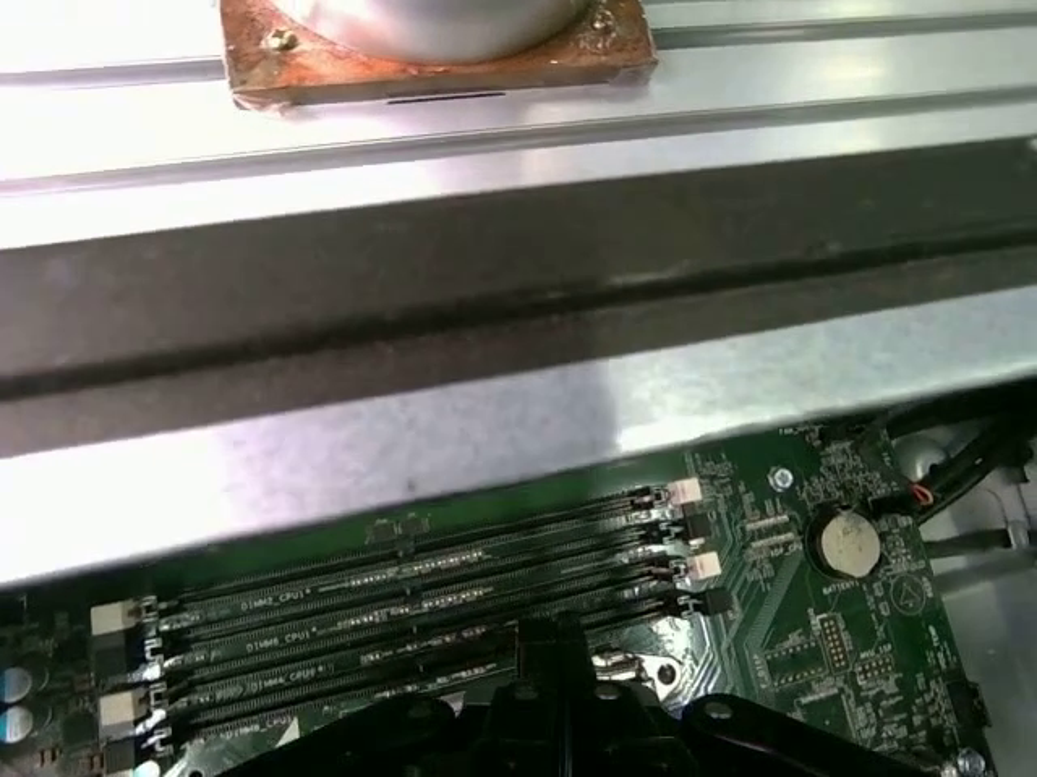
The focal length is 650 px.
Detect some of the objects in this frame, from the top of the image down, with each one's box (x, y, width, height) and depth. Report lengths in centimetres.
- copper block: [220, 0, 436, 110], 21.9 cm
- silver aluminum rail: [0, 0, 1037, 584], 21.5 cm
- black cable: [885, 379, 152, 60], 23.9 cm
- black cable: [915, 410, 122, 114], 22.4 cm
- green circuit board: [0, 426, 987, 351], 17.5 cm

